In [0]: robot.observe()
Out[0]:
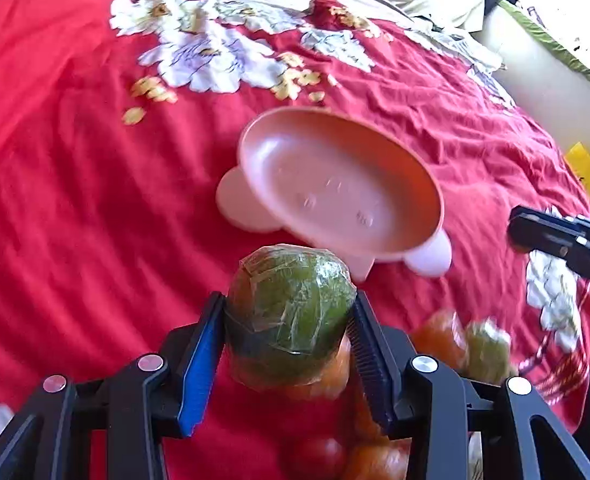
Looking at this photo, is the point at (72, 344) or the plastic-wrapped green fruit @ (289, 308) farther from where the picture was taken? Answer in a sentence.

Between the point at (72, 344) and the plastic-wrapped green fruit @ (289, 308), the object deeper in the scene is the point at (72, 344).

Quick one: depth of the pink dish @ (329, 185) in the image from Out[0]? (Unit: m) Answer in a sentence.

The depth of the pink dish @ (329, 185) in the image from Out[0] is 0.250 m.

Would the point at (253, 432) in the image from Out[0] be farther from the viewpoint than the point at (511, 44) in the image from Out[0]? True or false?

false

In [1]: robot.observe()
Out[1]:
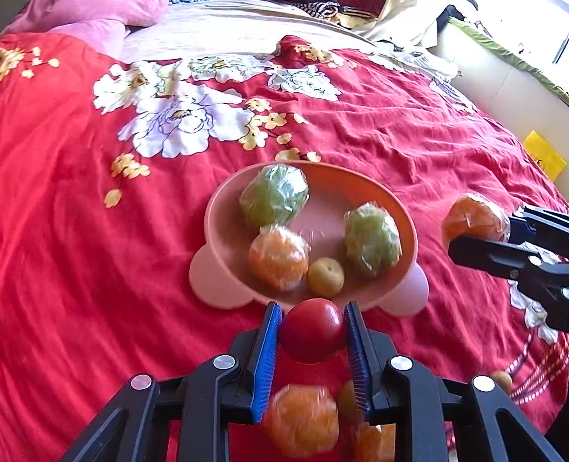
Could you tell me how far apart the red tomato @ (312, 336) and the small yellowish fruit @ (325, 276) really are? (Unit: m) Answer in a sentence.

Between the red tomato @ (312, 336) and the small yellowish fruit @ (325, 276), the distance is 0.070 m.

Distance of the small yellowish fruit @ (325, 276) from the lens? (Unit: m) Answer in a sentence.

Looking through the camera, the small yellowish fruit @ (325, 276) is about 0.173 m away.

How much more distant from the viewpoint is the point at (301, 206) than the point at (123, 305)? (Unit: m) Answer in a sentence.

The distance from the camera to the point at (301, 206) exceeds that to the point at (123, 305) by 0.052 m.

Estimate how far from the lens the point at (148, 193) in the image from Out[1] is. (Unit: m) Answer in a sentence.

The z-distance from the camera to the point at (148, 193) in the image from Out[1] is 0.202 m.

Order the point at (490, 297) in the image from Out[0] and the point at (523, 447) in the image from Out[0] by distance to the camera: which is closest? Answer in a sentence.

The nearer to the camera, of the point at (490, 297) in the image from Out[0] and the point at (523, 447) in the image from Out[0], is the point at (523, 447) in the image from Out[0].

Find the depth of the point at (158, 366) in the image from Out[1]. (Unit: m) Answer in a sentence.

The depth of the point at (158, 366) in the image from Out[1] is 0.137 m.

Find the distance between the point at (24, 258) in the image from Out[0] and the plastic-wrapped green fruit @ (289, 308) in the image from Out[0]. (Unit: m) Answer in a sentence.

The plastic-wrapped green fruit @ (289, 308) in the image from Out[0] lies at a distance from the point at (24, 258) in the image from Out[0] of about 0.159 m.

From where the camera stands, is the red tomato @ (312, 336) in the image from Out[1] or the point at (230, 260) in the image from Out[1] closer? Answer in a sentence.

Looking at the red tomato @ (312, 336) in the image from Out[1] and the point at (230, 260) in the image from Out[1], the camera sits closer to the red tomato @ (312, 336) in the image from Out[1].

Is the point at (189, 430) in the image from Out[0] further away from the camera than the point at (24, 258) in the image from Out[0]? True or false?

false

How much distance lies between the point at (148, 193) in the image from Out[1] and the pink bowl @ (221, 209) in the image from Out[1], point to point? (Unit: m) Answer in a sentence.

The distance separating the point at (148, 193) in the image from Out[1] and the pink bowl @ (221, 209) in the image from Out[1] is roughly 0.065 m.

